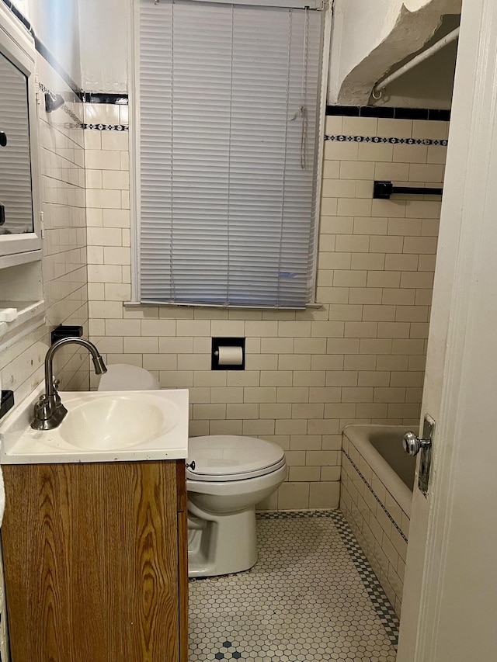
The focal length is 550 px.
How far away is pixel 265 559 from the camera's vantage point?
2.53m

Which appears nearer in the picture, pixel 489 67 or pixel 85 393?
pixel 489 67

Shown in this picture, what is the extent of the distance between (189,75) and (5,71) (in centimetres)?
129

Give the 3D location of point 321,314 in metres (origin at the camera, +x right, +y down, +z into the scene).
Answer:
(0.37, -0.08, 2.79)

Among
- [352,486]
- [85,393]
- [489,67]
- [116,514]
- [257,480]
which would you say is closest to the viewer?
[489,67]

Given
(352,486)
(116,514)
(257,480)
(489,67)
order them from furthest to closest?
(352,486) → (257,480) → (116,514) → (489,67)

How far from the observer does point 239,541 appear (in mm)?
2398

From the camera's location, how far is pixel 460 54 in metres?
1.03

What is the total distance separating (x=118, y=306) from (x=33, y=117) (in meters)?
1.22

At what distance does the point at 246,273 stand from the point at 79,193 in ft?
2.79

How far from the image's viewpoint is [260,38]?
249 cm

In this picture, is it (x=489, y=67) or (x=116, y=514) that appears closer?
(x=489, y=67)

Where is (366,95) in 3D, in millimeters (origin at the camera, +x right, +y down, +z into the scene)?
(553, -1109, 2572)

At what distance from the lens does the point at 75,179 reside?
7.64 feet

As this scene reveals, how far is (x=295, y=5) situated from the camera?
248 cm

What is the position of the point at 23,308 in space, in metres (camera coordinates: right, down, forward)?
(-0.65, -0.06, 1.57)

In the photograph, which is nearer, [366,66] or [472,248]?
[472,248]

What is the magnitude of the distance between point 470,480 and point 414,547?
32 centimetres

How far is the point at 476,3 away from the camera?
97 centimetres

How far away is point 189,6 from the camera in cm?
243

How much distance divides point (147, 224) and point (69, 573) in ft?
5.32

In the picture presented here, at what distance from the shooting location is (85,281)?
260 centimetres

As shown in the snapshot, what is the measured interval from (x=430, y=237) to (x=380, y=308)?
1.41ft
